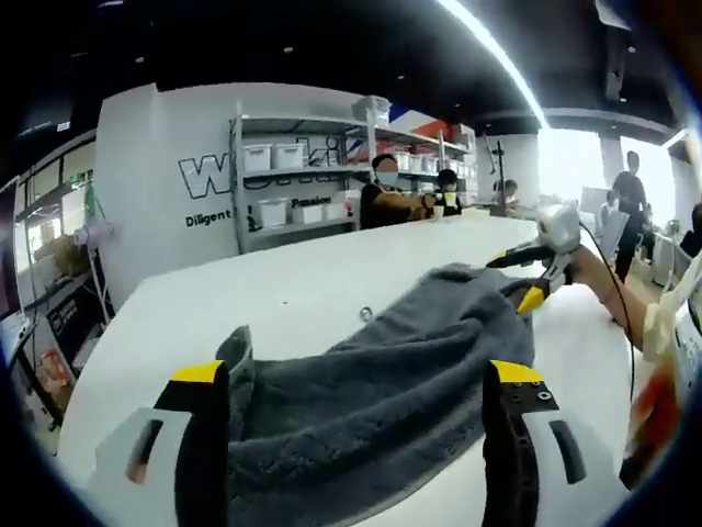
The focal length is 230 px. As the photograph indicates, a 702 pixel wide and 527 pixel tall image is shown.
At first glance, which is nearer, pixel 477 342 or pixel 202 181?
pixel 477 342

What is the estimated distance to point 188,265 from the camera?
2.05m

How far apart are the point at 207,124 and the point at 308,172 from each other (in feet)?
4.71

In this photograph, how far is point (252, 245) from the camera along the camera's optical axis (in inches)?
95.48

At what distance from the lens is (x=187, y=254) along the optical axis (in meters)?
2.03

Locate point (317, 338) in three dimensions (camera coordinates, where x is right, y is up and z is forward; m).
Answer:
(-0.055, -0.110, 0.327)

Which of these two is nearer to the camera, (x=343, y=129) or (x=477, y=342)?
(x=477, y=342)

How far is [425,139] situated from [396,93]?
0.97 metres

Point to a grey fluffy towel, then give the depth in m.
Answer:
[373, 373], 0.229 m

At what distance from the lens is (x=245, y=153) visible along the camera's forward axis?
1715mm

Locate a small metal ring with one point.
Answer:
[365,315]

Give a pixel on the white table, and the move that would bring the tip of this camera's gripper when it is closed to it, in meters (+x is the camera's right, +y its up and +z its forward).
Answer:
[274,296], offset (-0.172, -0.022, 0.357)

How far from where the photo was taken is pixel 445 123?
441.6cm

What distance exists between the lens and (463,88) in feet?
9.17

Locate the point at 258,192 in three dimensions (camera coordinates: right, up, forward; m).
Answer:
(-1.114, 0.816, 2.431)

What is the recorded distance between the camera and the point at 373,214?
172.1cm

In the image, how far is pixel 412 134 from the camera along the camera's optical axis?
9.679 feet

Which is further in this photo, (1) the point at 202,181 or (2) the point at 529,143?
(2) the point at 529,143

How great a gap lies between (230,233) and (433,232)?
7.109 ft

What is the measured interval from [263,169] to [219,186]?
2.387 ft
